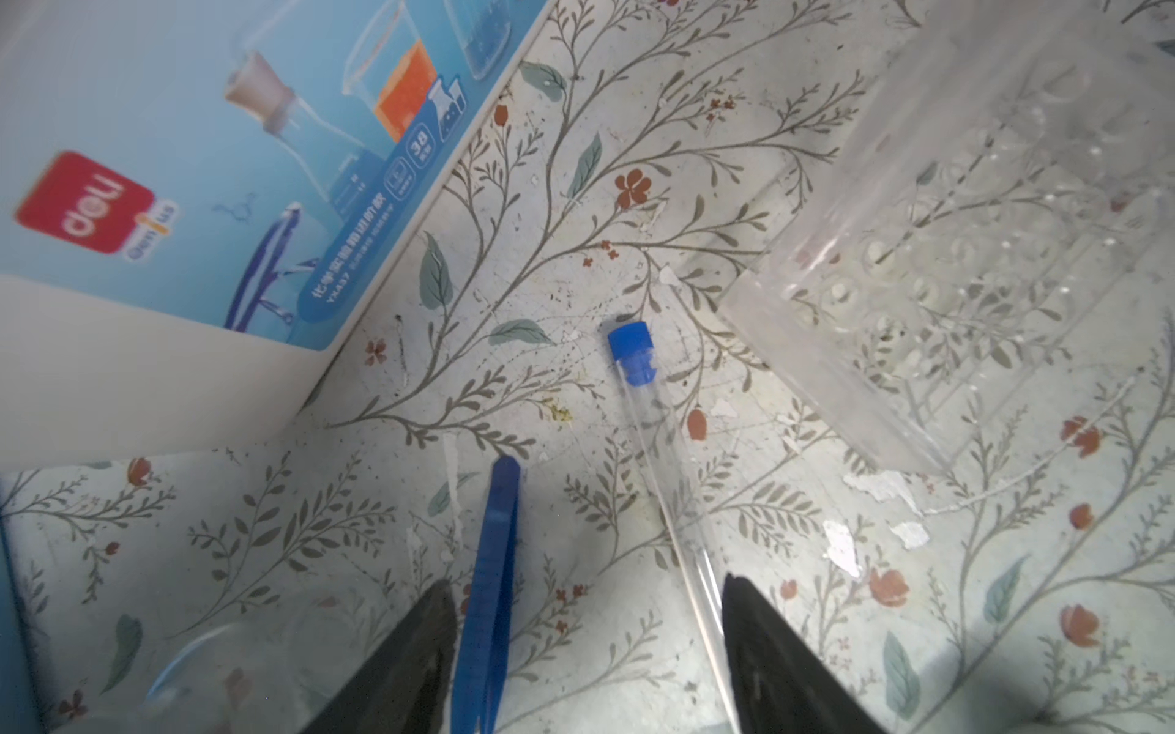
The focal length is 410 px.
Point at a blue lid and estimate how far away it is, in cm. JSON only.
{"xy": [630, 340], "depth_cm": 15.1}
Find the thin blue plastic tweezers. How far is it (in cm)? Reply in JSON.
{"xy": [479, 679], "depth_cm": 13.1}
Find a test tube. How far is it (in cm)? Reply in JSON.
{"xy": [655, 429], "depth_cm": 15.3}
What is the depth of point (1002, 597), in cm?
13.6
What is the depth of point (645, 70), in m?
0.179
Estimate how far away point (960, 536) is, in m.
0.140
